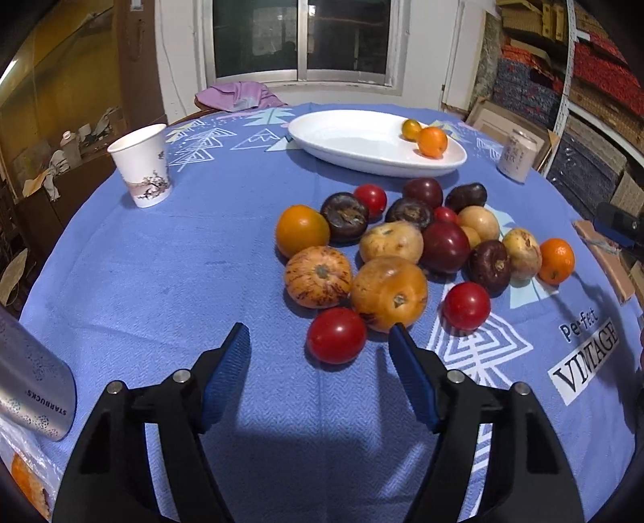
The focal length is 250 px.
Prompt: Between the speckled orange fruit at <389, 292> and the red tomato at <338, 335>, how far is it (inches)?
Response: 1.4

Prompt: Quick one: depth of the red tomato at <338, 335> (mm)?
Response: 115

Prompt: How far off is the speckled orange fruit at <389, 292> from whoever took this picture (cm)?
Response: 12.4

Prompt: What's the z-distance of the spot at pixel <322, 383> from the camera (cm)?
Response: 12.1

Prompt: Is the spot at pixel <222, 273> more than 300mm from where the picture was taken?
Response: No.

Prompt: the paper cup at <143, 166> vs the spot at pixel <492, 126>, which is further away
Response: spot at pixel <492, 126>

